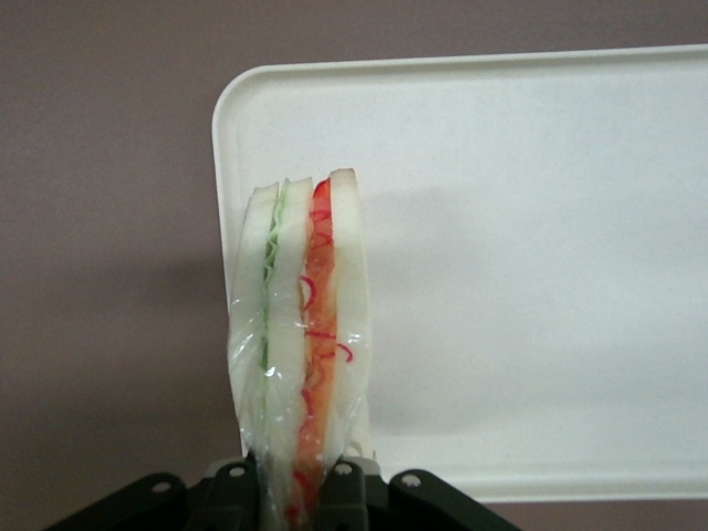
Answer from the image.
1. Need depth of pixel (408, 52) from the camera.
Roughly 243 millimeters from the viewpoint.
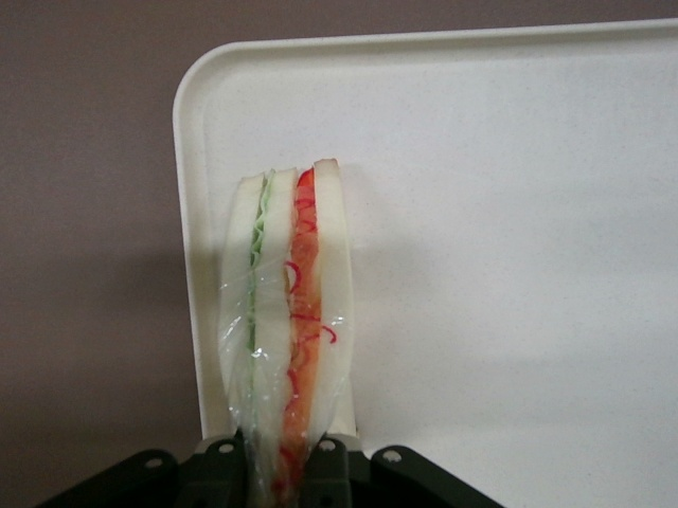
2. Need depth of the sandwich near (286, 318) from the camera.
Roughly 149 millimeters from the viewpoint.
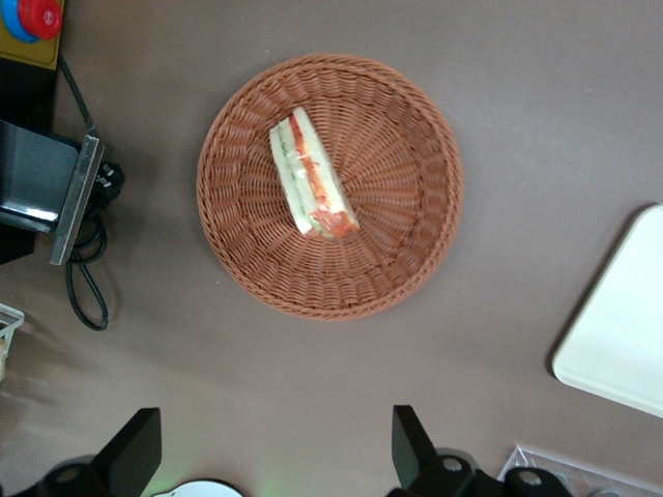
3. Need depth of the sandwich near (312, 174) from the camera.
Roughly 389 millimeters from the viewpoint.
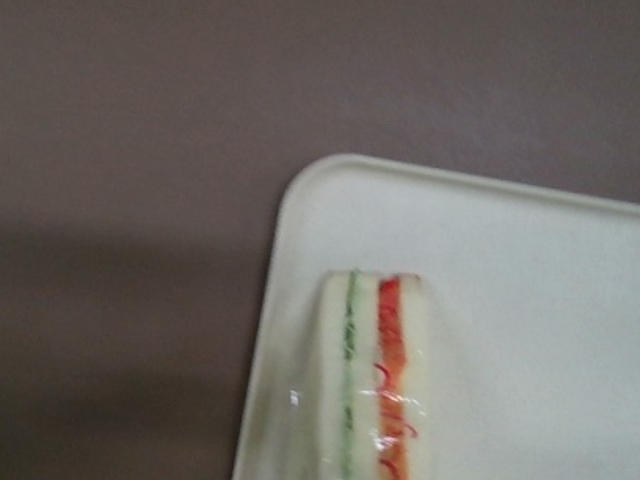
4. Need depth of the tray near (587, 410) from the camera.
Roughly 331 millimeters from the viewpoint.
